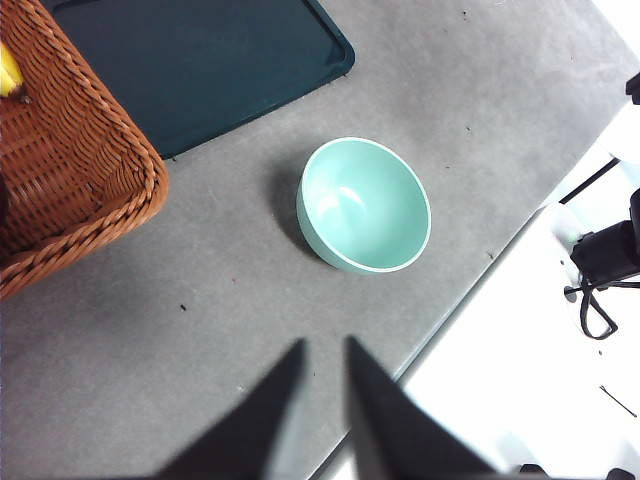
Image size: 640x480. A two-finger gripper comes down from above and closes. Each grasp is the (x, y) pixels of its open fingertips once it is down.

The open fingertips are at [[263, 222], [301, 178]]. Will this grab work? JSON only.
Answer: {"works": false, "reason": "finger_hits_object"}

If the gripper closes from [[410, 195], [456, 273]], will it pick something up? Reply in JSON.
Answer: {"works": false, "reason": "slips"}

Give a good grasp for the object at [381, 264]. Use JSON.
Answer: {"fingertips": [[347, 216], [392, 305]]}

